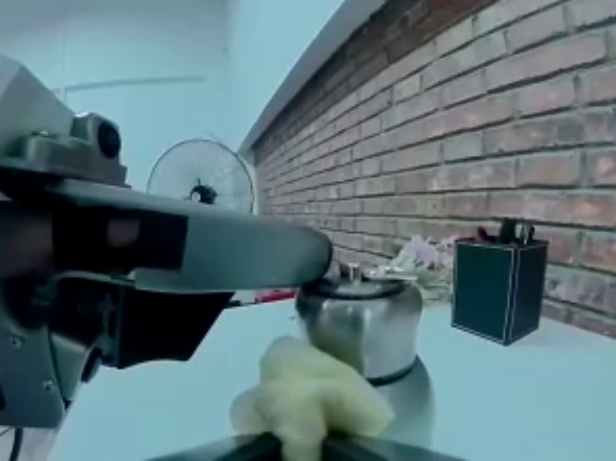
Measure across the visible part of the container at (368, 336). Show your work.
True span ≈ 5.1 cm
Opposite edges: (296, 312), (417, 337)
Apparent span = √((417 − 296)² + (337 − 312)²) = 124 px
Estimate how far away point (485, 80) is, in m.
0.505
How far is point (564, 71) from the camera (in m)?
0.358
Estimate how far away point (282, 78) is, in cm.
119.2
